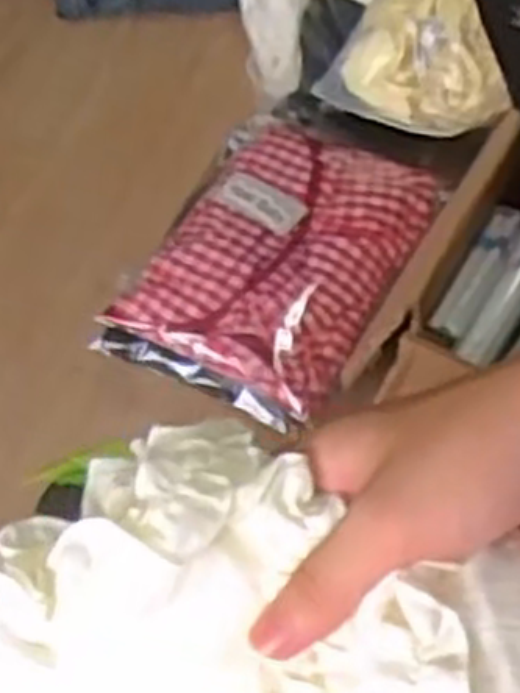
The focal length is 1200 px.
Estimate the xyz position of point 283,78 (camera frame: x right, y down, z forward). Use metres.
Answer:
(0.024, -0.292, 1.340)

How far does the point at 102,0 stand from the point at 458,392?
1153mm

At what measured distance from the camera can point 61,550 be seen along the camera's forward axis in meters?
0.38

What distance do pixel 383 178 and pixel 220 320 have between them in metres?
0.23

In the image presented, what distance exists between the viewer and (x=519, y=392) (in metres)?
0.35

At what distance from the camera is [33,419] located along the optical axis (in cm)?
115.8

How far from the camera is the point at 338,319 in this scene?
109.4 cm

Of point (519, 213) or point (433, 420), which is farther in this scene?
point (519, 213)

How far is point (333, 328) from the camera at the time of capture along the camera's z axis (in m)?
1.09

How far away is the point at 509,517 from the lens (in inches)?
14.00

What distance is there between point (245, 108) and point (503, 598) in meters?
1.07

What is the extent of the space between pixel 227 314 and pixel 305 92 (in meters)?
0.33

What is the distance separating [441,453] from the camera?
13.72 inches

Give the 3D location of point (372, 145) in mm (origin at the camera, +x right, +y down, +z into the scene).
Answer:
(109, -197, 1210)

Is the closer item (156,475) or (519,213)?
(156,475)

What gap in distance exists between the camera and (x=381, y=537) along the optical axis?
349 millimetres

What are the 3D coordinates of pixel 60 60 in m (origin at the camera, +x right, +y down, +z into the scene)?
(-0.233, -0.332, 1.400)

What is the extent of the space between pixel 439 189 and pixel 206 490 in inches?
33.40

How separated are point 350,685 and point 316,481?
6.4 cm

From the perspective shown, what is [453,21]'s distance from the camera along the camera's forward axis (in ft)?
3.83
